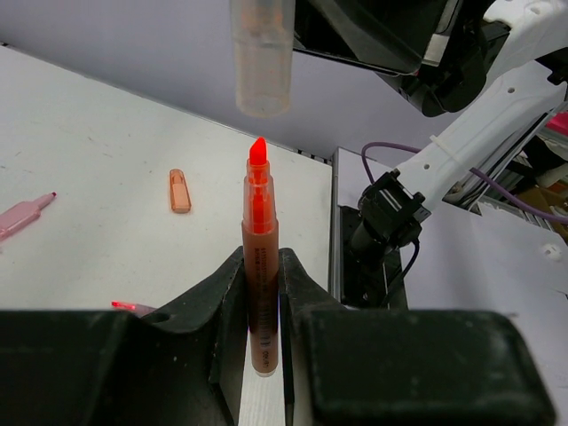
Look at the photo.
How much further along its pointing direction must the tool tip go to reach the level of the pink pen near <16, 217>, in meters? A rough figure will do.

0.17 m or so.

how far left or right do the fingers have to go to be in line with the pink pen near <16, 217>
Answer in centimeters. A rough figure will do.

Probably 30 cm to the left.

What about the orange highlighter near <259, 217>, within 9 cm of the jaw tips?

Yep.

